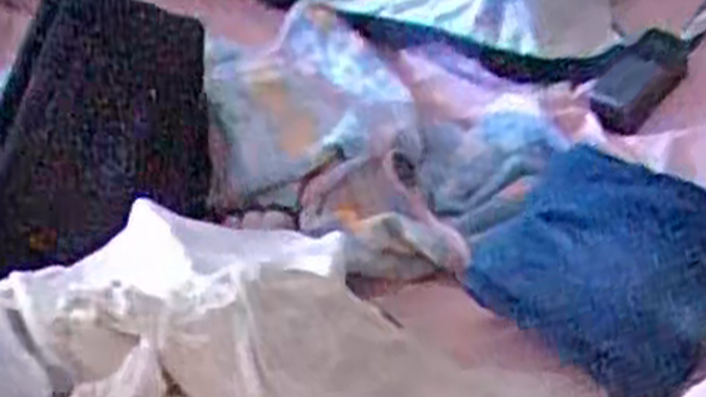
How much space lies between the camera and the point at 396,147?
117.6cm

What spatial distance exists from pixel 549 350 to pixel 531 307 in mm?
44

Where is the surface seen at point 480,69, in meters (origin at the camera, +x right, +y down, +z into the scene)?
(0.157, -0.159, 1.354)

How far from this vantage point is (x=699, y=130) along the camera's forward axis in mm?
1224

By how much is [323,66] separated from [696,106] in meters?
0.469

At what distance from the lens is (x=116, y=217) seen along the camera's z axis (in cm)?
134.3

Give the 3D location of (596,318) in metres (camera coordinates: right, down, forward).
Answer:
(0.226, 0.112, 1.013)

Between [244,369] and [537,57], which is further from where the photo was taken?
[537,57]

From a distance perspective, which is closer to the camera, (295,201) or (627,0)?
(295,201)

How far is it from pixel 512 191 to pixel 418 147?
0.367 ft

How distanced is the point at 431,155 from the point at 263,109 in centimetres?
22.0

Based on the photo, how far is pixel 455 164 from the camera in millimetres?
1187

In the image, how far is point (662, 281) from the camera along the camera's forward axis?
103.0 centimetres

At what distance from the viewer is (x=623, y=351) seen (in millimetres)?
1006

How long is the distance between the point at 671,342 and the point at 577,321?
0.297 ft

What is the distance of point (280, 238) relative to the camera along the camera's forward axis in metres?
1.045

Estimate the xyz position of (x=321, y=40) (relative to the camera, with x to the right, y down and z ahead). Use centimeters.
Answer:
(-4.0, -20.3, 143.1)

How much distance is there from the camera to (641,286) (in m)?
1.028

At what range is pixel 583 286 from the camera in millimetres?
1026

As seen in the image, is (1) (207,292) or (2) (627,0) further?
(2) (627,0)

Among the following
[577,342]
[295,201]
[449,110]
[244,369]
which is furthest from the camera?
[449,110]

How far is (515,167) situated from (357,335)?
0.349 m

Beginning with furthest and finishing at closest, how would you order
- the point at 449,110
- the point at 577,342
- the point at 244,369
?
the point at 449,110
the point at 577,342
the point at 244,369
